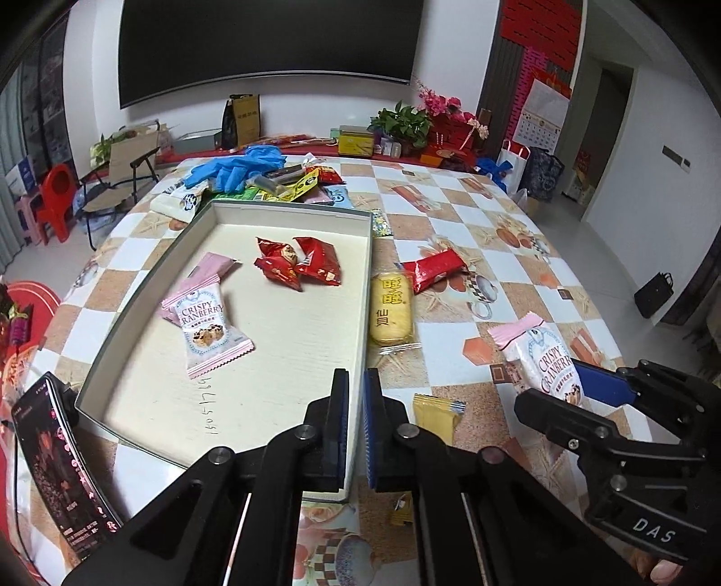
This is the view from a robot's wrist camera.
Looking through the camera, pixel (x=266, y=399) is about 18.3 centimetres away.
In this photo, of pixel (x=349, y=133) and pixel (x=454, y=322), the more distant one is pixel (x=349, y=133).
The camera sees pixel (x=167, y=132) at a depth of 119.6 centimetres.
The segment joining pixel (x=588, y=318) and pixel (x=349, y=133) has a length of 124.4 centimetres.
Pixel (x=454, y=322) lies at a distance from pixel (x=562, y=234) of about 227.8 centimetres.
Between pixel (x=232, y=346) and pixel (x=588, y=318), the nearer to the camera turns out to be pixel (x=232, y=346).
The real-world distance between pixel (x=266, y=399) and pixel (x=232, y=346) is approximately 5.1 centimetres.
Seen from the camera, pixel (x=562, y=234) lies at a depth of 174.4 centimetres.
